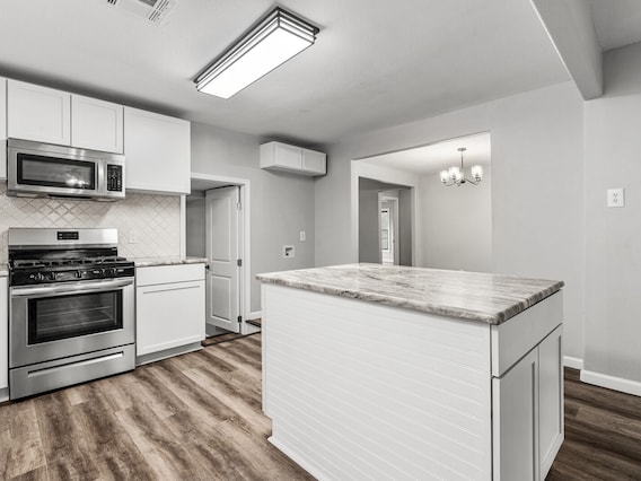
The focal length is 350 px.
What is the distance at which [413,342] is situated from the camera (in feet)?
4.18

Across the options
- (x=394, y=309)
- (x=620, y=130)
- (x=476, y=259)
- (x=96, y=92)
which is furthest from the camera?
(x=476, y=259)

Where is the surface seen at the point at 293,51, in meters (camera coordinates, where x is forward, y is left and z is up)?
(2.30, 0.17, 1.24)

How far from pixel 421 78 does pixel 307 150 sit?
7.07ft

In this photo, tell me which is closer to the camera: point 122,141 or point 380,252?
point 122,141

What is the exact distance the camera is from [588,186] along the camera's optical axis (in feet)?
9.02

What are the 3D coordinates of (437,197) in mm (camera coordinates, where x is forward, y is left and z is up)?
(7362, -2469, 919)

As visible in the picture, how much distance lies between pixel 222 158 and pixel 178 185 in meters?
0.84

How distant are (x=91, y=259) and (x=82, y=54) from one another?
159 cm

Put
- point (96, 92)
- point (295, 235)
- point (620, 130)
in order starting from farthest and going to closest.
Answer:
point (295, 235)
point (96, 92)
point (620, 130)

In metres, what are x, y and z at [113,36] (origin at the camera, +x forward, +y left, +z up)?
(2.31, 1.36, 1.34)

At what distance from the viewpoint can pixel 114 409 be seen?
2.42 metres

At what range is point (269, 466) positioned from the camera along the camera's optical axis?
1.80 metres

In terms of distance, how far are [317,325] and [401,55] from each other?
206cm

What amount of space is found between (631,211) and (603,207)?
0.17 m

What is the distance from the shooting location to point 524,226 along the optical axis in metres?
3.24

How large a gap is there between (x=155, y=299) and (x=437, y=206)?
5.87 meters

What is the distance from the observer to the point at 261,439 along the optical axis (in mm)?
2033

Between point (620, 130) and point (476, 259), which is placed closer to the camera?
point (620, 130)

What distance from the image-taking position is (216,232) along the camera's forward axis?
15.9 ft

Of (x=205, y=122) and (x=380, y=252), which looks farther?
(x=380, y=252)

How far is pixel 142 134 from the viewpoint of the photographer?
3.37m

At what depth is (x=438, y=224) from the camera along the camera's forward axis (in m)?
7.37
